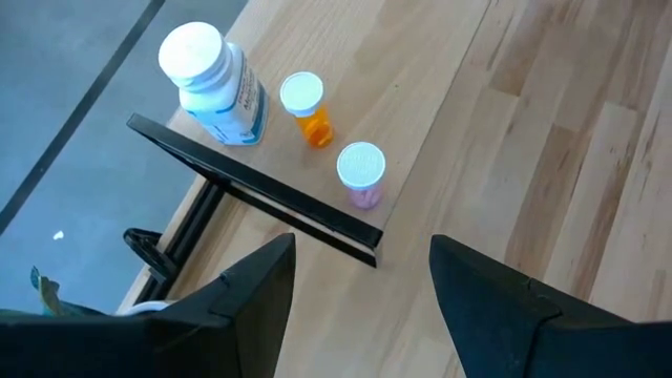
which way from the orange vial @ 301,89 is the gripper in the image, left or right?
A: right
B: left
A
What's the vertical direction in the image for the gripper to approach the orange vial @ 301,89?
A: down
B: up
B
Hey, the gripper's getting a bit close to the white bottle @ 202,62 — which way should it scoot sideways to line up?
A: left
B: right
A
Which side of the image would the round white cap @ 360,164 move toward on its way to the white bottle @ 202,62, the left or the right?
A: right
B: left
B
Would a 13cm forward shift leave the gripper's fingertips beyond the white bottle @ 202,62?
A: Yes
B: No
A
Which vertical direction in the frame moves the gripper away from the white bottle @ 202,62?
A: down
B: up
A
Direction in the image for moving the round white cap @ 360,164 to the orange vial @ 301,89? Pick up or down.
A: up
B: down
A
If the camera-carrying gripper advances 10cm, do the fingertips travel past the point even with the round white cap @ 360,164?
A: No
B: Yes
B
